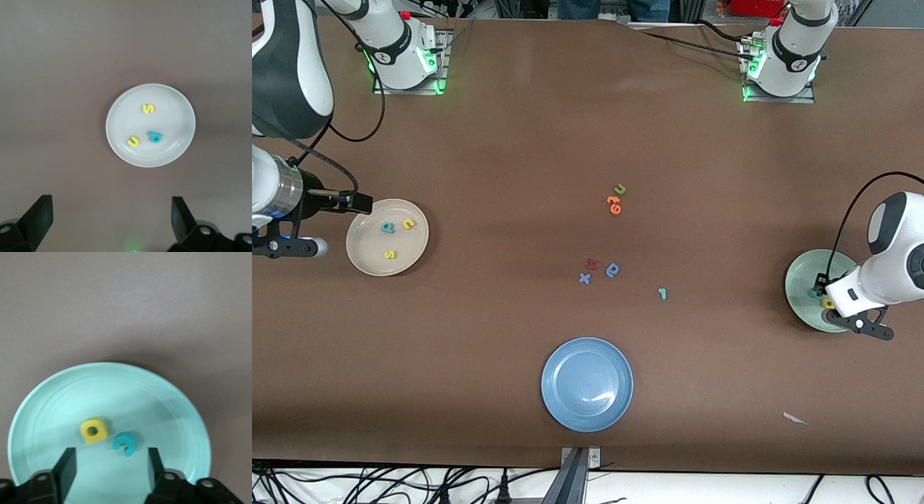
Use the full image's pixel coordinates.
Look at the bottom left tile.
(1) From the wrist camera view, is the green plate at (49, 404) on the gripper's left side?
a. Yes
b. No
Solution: a
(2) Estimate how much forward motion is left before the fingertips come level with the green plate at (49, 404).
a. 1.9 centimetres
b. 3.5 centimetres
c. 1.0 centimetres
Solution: b
